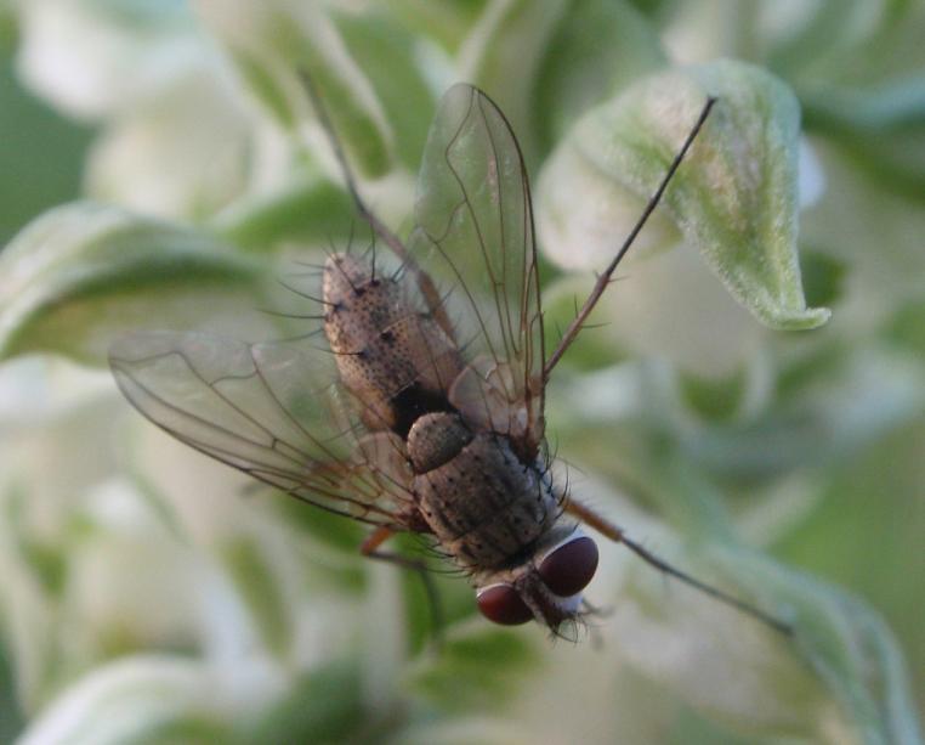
Say the depth of the tachinid fly located at (x=416, y=382). A rough figure will do.
About 0.06 m.
